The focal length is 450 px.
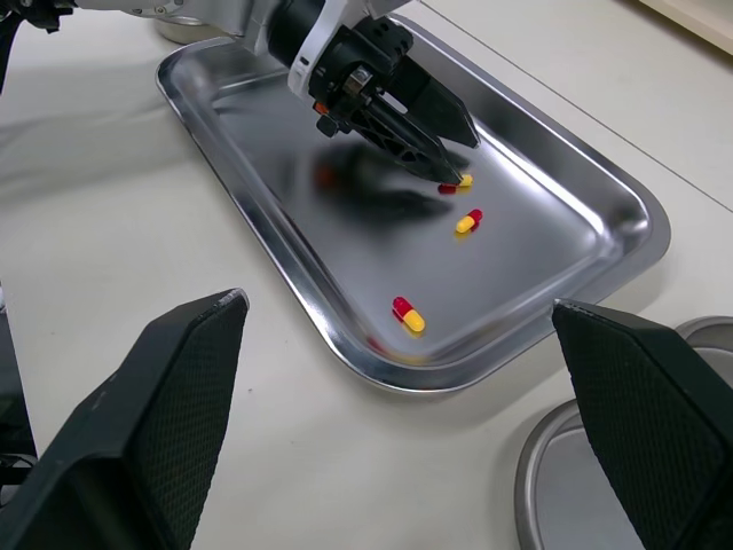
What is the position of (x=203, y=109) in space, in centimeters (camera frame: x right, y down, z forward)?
(-12.0, -12.5, 32.4)

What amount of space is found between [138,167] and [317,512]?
0.790ft

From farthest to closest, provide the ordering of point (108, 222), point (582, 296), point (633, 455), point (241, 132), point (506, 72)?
point (506, 72) → point (241, 132) → point (108, 222) → point (582, 296) → point (633, 455)

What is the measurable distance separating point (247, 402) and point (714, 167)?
363 mm

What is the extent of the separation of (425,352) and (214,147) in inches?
6.93

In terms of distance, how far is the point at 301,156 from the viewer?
0.299m

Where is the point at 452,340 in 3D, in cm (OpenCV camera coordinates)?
(4.3, 3.1, 22.0)

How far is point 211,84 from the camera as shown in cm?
34.0

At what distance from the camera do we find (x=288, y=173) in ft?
0.948

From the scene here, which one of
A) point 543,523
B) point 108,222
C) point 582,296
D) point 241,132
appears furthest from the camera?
point 241,132

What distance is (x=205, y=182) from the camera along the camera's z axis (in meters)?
0.285

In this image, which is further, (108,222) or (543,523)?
(108,222)

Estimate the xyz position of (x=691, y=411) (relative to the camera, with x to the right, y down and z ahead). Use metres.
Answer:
(0.045, 0.019, 0.061)

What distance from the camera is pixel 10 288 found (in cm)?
23.5

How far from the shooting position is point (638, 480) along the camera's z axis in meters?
0.072

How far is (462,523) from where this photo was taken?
17.5cm

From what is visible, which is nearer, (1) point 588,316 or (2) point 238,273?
(1) point 588,316

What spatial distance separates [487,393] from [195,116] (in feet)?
0.819

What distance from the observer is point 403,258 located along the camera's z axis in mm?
254

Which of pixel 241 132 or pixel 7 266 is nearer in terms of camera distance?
pixel 7 266

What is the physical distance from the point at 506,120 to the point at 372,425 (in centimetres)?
22.5

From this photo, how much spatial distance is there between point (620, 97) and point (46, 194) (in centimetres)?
43.7

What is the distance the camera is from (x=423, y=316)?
231 millimetres
